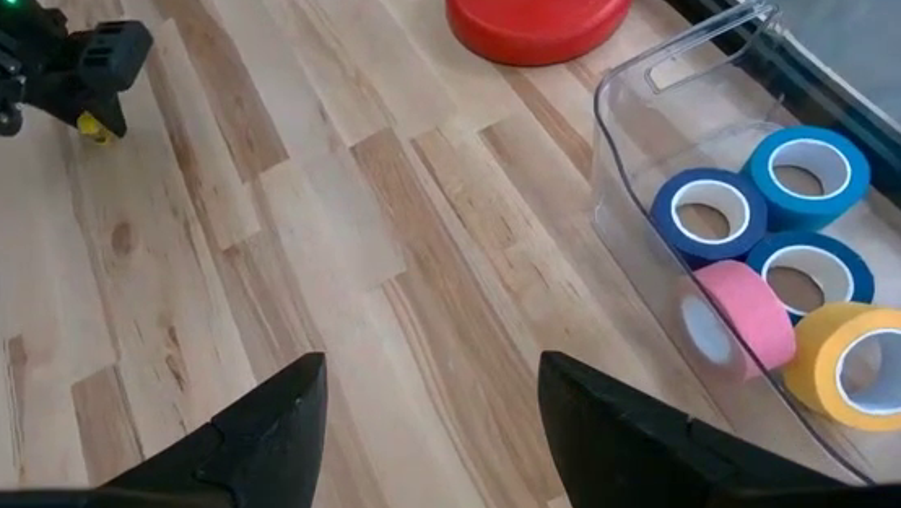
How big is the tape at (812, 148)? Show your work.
Real span ≈ 6.1 cm
Edges: (765, 195), (860, 151)
Span in the image = sqrt((860 - 765)^2 + (195 - 151)^2) = 105 px
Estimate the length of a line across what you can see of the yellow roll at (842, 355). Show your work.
Real span ≈ 5.8 cm
Edges: (842, 303), (842, 422)
Span in the image = 422 - 303 = 119 px
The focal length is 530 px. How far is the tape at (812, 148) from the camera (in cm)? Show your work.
Distance = focal length * real span / span in the image = 530 * 6.1 / 105 = 30.8 cm
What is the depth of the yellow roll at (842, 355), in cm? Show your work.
Distance = focal length * real span / span in the image = 530 * 5.8 / 119 = 25.8 cm
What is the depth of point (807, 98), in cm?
34.1
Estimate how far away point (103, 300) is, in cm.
41.0
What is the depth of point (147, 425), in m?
0.363
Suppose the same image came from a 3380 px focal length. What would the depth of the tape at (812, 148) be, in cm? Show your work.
Distance = focal length * real span / span in the image = 3380 * 6.1 / 105 = 196.4 cm
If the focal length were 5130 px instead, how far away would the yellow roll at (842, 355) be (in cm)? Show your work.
Distance = focal length * real span / span in the image = 5130 * 5.8 / 119 = 250.0 cm
